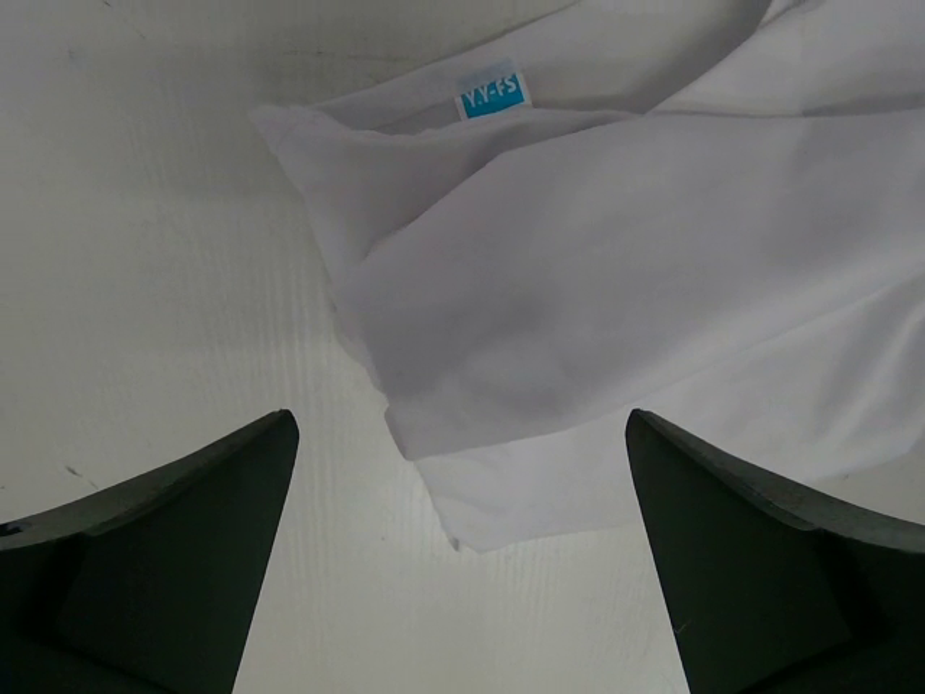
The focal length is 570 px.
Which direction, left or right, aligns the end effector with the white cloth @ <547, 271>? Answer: The white cloth @ <547, 271>? right.
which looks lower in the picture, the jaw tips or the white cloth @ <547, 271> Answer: The jaw tips are lower in the picture.
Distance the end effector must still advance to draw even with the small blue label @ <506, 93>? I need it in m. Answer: The small blue label @ <506, 93>: 0.111m.
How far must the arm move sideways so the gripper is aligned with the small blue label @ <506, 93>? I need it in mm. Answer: My estimate is 15mm to the right.
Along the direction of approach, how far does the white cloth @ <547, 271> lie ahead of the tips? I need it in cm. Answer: Looks like 4.3cm.
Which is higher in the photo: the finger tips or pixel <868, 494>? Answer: In the photo, the finger tips appear higher than pixel <868, 494>.
